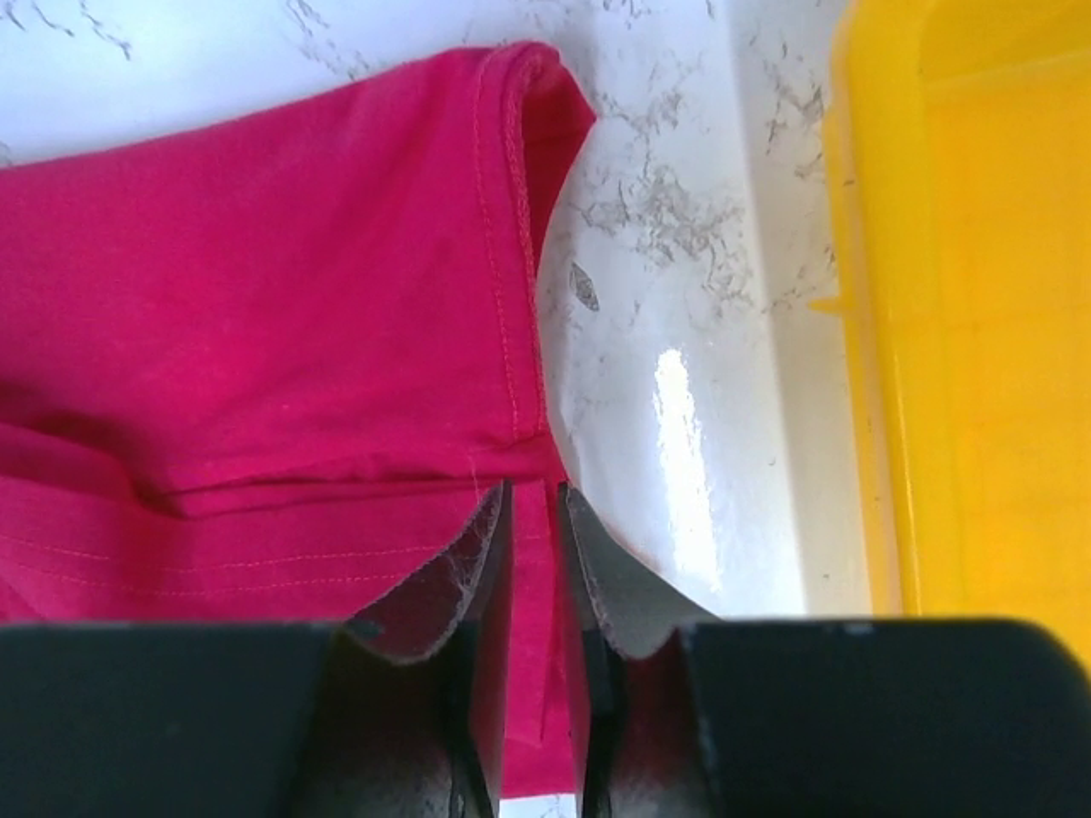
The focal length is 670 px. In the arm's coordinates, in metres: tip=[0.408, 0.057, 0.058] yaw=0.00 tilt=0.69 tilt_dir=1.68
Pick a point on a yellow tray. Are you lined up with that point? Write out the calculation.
Yellow tray: pixel (960, 118)
Going straight down, the gripper lands at: (545, 466)
Offset right in the image ≈ 0.103 m
Offset up in the image ≈ 0.089 m
Image right, in the arm's axes = (cos(yaw), sin(yaw)) = (cos(0.00), sin(0.00)) = (1.000, 0.000)
Image up, in the arm's axes = (-sin(yaw), cos(yaw)) = (0.000, 1.000)
Move = offset right * image right + offset up * image up = 0.103 * (1.000, 0.000) + 0.089 * (0.000, 1.000) = (0.103, 0.089) m
New position = tip + move = (0.408, 0.057) + (0.103, 0.089) = (0.511, 0.146) m
Length of the move = sqrt(0.103^2 + 0.089^2) = 0.136 m
Lined up (within 0.02 m)? 0.136 >= 0.02, so no
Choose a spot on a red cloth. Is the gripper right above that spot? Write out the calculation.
Red cloth: pixel (270, 374)
Going straight down, the gripper lands at: (545, 466)
Offset right in the image ≈ -0.076 m
Offset up in the image ≈ 0.024 m
Image right, in the arm's axes = (cos(yaw), sin(yaw)) = (cos(0.00), sin(0.00)) = (1.000, 0.000)
Image up, in the arm's axes = (-sin(yaw), cos(yaw)) = (0.000, 1.000)
Move = offset right * image right + offset up * image up = -0.076 * (1.000, 0.000) + 0.024 * (0.000, 1.000) = (-0.076, 0.024) m
New position = tip + move = (0.408, 0.057) + (-0.076, 0.024) = (0.332, 0.081) m
Length of the move = sqrt((-0.076)^2 + 0.024^2) = 0.080 m
Lined up (within 0.02 m)? 0.080 >= 0.02, so no
